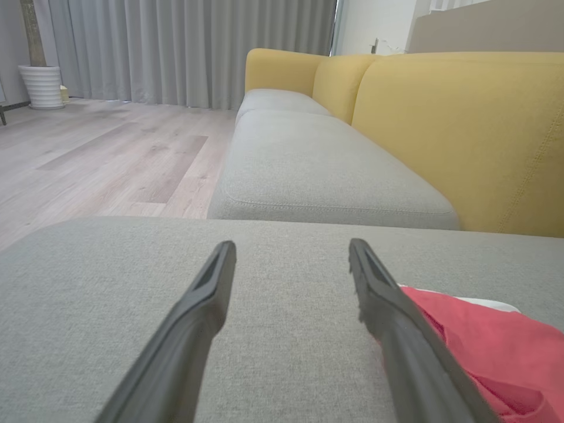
> Give me the depth of point 211,396. In centimeters, please.
18.8
> Depth check: is point 89,114 in front of point 329,175 from the camera's point of view? Write 1 for yes and 0 for no.
0
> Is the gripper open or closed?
The gripper is open.
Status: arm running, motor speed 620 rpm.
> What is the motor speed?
620 rpm
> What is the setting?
A living room with a sofa
> From where this photo was taken, how far away is the pale wooden floor at 32,158 in centimeters?
156.5
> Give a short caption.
Gripper over a grey and yellow sofa
